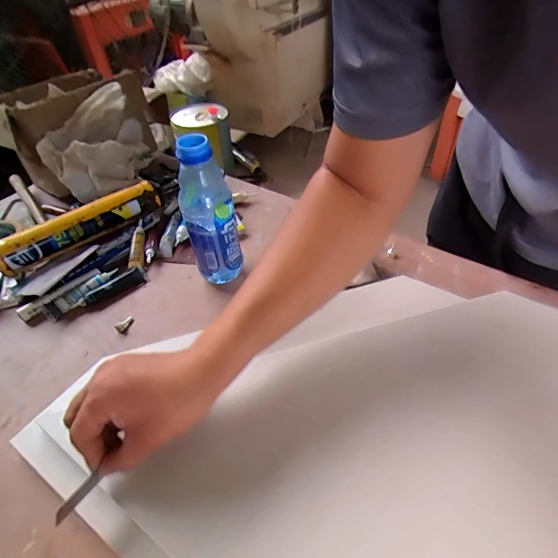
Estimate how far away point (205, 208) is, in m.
0.453
